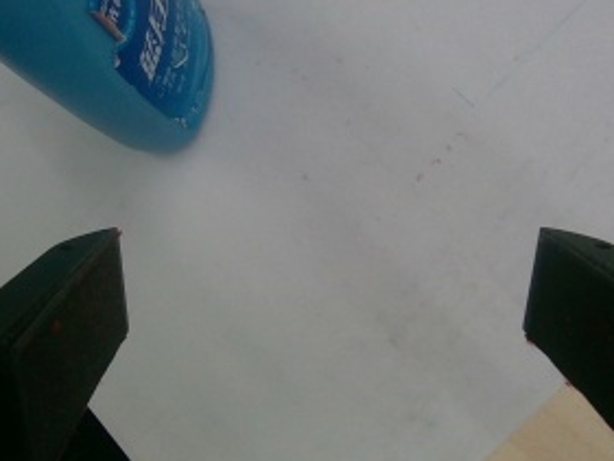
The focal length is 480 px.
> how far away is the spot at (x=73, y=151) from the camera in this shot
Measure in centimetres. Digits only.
29.2
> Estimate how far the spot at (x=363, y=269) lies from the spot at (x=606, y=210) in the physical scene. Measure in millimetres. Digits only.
128
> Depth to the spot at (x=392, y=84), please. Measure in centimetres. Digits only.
26.7
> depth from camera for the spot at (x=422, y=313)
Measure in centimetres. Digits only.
26.2
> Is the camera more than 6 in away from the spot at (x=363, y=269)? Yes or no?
Yes
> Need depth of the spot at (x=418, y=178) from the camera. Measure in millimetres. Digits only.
264
